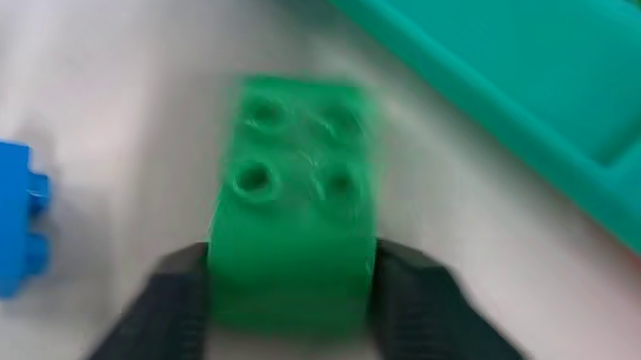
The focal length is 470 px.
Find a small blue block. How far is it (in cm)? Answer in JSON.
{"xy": [8, 253], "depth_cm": 9.1}
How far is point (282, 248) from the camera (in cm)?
8.3
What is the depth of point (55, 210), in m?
0.107
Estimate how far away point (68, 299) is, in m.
0.098
